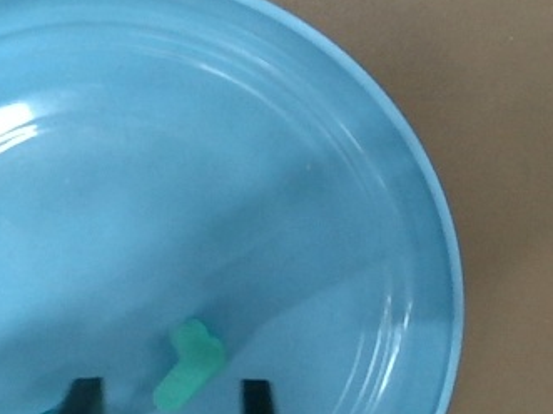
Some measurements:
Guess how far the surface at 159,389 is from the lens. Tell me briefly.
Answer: The surface at 159,389 has a depth from the camera of 193 millimetres.
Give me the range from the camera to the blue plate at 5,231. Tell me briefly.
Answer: In camera coordinates, the blue plate at 5,231 has a depth of 174 millimetres.
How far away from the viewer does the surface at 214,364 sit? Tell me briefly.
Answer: From where the picture was taken, the surface at 214,364 is about 193 millimetres away.
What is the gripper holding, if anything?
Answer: Nothing that can be seen
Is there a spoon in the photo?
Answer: No
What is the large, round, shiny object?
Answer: A blue plate
